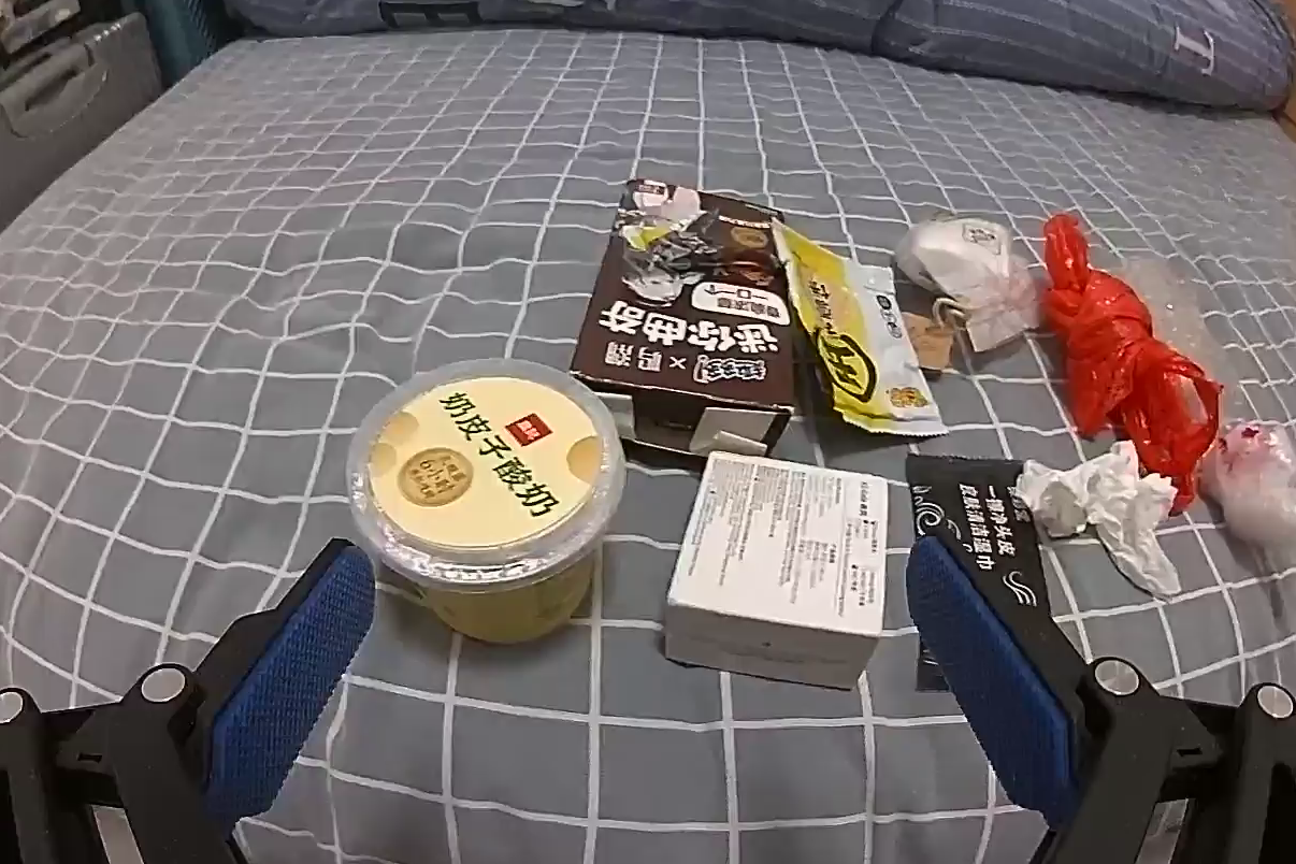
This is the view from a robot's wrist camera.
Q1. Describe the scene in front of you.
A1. A bed with a grey sheet has several packages and bits of litter spread across it, including a tub, a dark brown box, a white box and a yellow packet. On the right are a knotted red plastic bag, a crumpled white tissue and some other plastic bags. Your two blue-padded gripper jaws reach in from the bottom corners.

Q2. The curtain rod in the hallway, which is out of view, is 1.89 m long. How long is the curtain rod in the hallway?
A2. 1.89 m

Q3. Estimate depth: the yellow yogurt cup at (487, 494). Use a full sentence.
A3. Measured from the camera, the yellow yogurt cup at (487, 494) is 189 millimeters away.

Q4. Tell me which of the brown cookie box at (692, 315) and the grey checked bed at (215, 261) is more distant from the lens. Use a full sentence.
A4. Seen from the camera, of the brown cookie box at (692, 315) and the grey checked bed at (215, 261) the further one is the grey checked bed.

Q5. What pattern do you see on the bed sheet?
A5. White grid lines on grey

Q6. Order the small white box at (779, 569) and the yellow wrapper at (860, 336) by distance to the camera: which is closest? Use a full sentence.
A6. Between the small white box at (779, 569) and the yellow wrapper at (860, 336), the one closer to the camera is the small white box.

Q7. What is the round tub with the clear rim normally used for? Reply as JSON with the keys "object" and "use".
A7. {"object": "round tub with a clear rim", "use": "holding yogurt to eat"}

